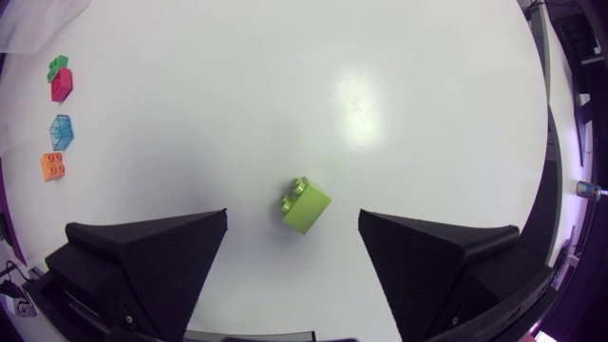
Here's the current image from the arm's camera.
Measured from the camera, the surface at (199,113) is 16.1 cm away.
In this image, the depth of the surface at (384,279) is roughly 7.5 cm.
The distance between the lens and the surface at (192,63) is 15.6 cm.
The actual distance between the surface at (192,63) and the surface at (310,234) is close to 17.7 cm.
